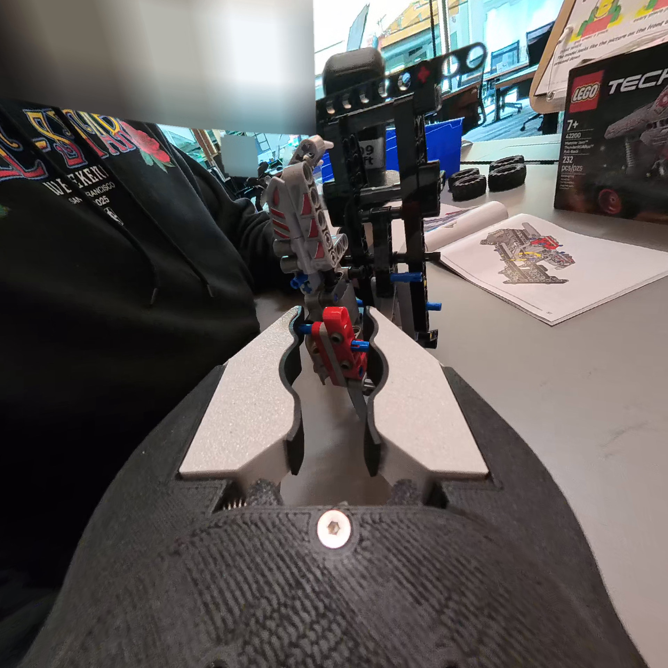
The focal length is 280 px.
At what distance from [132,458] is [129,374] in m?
0.180

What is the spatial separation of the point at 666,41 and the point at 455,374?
1.141ft

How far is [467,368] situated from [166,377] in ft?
0.788

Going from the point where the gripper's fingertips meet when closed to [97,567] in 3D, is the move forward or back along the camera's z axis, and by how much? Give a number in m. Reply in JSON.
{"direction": "back", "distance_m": 0.105}

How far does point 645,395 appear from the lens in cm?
15.8

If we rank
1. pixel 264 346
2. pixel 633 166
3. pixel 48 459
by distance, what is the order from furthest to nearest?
pixel 633 166 → pixel 48 459 → pixel 264 346

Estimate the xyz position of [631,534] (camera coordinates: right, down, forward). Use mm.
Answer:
(125, 85, 118)

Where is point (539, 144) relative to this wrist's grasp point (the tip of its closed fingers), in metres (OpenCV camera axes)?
(0.452, -0.402, 0.465)

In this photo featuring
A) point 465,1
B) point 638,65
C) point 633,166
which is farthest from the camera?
point 465,1

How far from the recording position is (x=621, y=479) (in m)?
0.133

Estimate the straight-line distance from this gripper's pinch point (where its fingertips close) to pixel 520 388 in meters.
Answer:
0.138

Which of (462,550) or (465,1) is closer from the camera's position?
(462,550)

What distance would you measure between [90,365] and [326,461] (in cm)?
17.5

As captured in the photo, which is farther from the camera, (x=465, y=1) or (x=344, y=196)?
(x=465, y=1)

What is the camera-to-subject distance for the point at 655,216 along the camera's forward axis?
27.1 cm

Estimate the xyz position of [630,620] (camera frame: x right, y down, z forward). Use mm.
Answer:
(108, 104, 102)

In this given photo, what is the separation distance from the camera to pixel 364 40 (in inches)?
171.13

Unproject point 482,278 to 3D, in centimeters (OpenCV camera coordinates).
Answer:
(15.7, -5.9, 29.7)

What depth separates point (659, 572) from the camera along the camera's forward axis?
10.8 cm

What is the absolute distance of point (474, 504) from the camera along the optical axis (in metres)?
0.057

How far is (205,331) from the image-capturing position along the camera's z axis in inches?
10.71

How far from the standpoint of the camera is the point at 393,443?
0.069 m

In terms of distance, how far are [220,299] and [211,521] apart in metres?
0.285

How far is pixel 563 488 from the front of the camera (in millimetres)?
138

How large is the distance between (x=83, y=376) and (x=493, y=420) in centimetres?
24.0

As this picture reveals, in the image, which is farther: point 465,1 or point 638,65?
point 465,1

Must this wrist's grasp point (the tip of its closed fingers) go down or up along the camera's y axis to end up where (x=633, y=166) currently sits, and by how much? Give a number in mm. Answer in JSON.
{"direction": "up", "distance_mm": 148}
